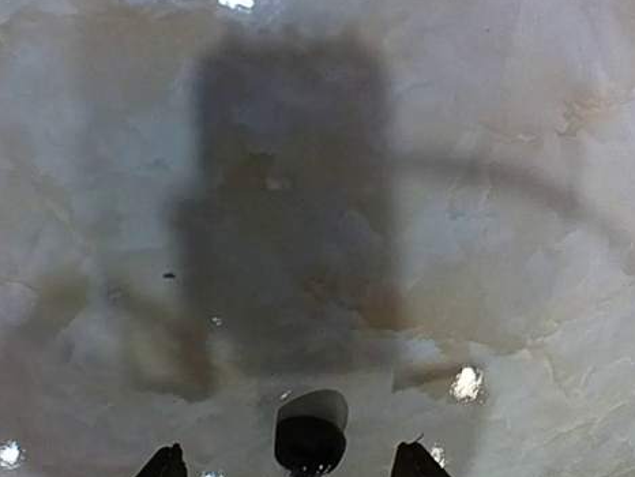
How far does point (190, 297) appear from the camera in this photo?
97 mm

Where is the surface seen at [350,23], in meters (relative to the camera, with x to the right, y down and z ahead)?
(0.007, -0.040, 0.080)

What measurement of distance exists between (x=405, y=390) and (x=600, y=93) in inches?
3.41

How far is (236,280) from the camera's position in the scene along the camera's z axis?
97 millimetres

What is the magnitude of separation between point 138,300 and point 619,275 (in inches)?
4.85

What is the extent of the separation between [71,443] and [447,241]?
0.373ft

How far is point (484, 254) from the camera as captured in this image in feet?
0.332

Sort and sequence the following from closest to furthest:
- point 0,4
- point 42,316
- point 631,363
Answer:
point 0,4 < point 42,316 < point 631,363

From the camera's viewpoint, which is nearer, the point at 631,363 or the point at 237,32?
the point at 237,32

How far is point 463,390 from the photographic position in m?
0.116

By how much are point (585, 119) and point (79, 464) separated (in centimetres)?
16.2

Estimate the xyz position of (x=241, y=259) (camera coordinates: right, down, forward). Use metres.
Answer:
(-0.016, 0.004, 0.095)

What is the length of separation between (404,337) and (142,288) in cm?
6.1

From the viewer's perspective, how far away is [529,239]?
0.333 feet

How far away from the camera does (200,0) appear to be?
0.248 ft

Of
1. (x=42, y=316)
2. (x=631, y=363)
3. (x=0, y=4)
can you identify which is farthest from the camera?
(x=631, y=363)

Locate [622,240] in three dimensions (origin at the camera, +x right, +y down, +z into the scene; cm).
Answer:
(8.1, 0.1, 10.6)

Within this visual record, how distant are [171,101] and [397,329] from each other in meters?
0.070

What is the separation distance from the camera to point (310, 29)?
8.0 cm

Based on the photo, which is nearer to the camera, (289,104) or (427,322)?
(289,104)

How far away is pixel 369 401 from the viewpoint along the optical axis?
0.372 feet

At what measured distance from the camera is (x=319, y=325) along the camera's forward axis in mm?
103

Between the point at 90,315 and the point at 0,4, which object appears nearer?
the point at 0,4
